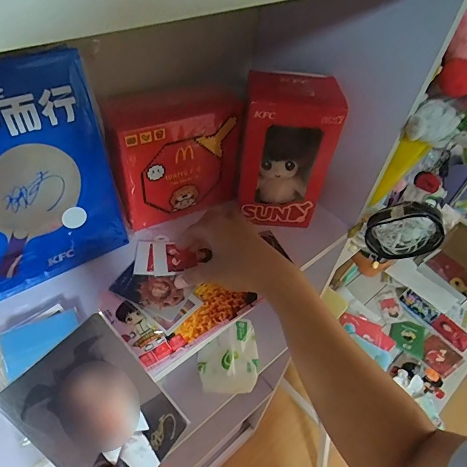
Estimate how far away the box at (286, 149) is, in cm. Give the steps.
Opposite edges: (300, 72), (286, 226)
True size ≈ 19.8 cm
Apparent size = sqrt((300 - 286)^2 + (226 - 72)^2) = 155 px
Focal length ≈ 360 px
Depth = focal length * true size / apparent size = 360 * 19.8 / 155 = 46.0 cm
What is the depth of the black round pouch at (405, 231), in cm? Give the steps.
Opposite edges: (363, 234), (446, 234)
True size ≈ 11.3 cm
Apparent size = 446 - 363 = 83 px
Depth = focal length * true size / apparent size = 360 * 11.3 / 83 = 49.0 cm
